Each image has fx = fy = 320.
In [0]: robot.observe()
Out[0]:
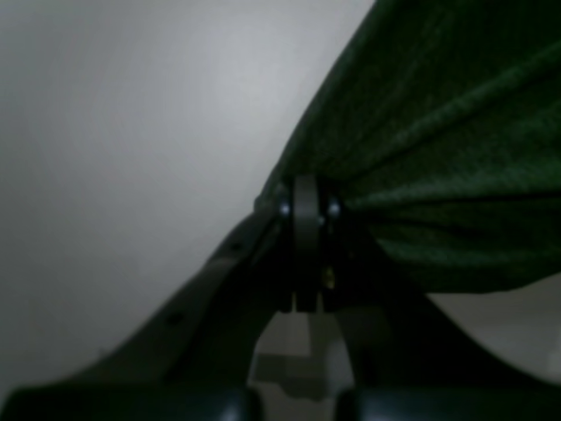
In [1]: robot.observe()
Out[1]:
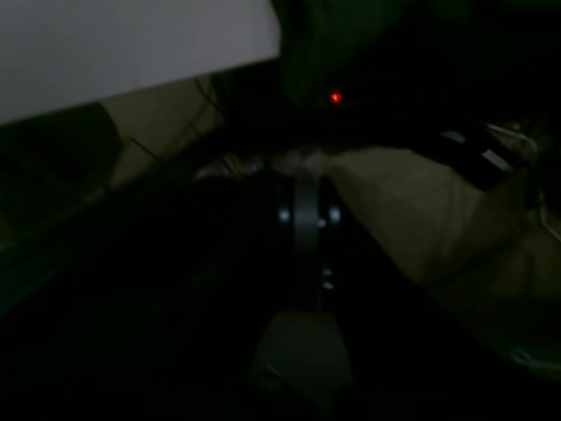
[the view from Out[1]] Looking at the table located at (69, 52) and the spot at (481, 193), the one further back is the spot at (481, 193).
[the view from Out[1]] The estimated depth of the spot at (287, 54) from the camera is 115 millimetres.
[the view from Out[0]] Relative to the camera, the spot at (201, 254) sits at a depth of 144 millimetres.
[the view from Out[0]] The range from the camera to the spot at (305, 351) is 143 millimetres.
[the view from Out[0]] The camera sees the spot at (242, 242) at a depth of 88 millimetres.
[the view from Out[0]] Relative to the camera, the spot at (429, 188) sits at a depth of 115 millimetres.
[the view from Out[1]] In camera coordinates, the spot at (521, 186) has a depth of 709 millimetres.
